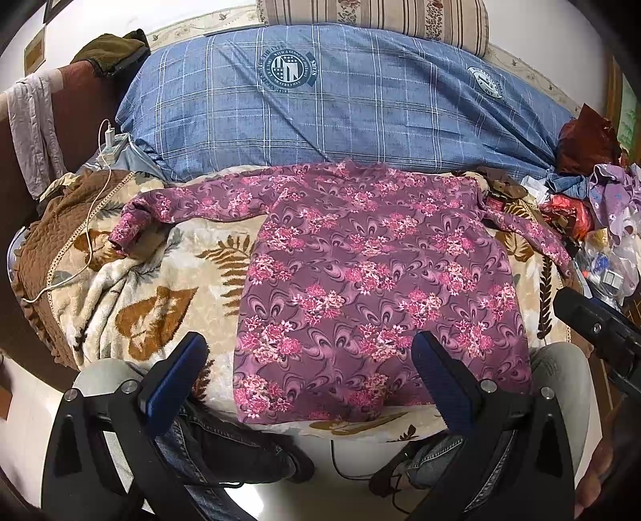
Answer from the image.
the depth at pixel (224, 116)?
528 millimeters

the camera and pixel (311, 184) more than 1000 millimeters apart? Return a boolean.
False

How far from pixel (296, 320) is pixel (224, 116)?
542 millimeters

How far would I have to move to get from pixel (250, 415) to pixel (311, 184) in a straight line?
433 millimeters

